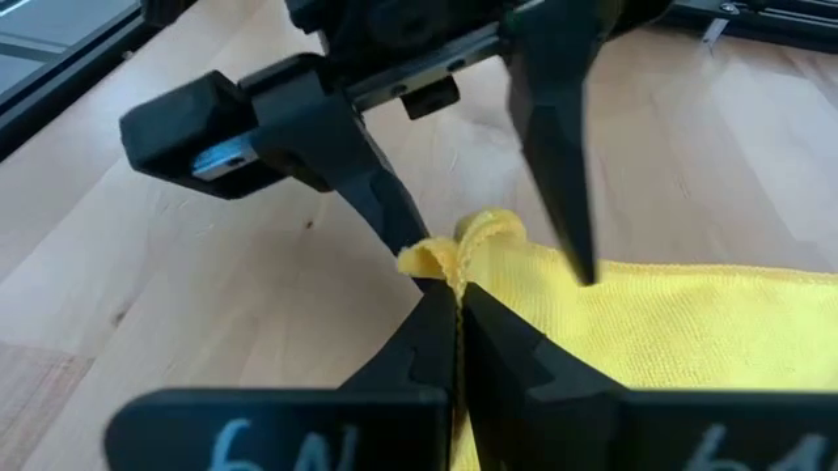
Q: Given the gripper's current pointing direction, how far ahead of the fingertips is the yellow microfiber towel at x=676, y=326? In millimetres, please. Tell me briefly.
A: Estimated 45 millimetres.
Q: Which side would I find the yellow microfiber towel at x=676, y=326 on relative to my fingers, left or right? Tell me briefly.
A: right
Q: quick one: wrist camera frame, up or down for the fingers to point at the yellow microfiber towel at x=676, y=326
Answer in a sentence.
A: The answer is down.
